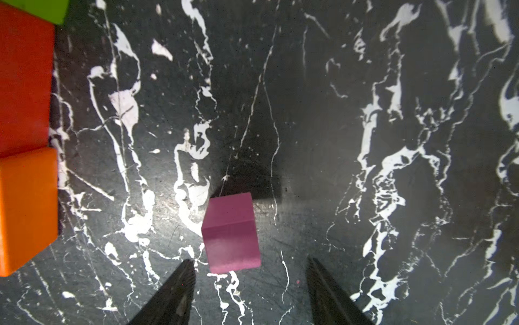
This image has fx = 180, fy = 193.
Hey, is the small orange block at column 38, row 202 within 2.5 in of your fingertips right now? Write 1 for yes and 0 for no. 0
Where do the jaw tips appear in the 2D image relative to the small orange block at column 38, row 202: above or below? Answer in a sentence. In the 2D image, the jaw tips are below the small orange block at column 38, row 202.
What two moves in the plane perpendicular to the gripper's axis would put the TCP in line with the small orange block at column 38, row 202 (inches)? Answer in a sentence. Shift 5.0 in to the left and 1.0 in up.
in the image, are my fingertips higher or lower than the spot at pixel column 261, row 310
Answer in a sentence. The fingertips are higher in the image.
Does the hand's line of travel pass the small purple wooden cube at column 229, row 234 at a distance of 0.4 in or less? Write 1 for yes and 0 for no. 0
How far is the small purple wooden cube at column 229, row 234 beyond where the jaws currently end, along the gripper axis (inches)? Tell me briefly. 0.3 in in the pointing direction.
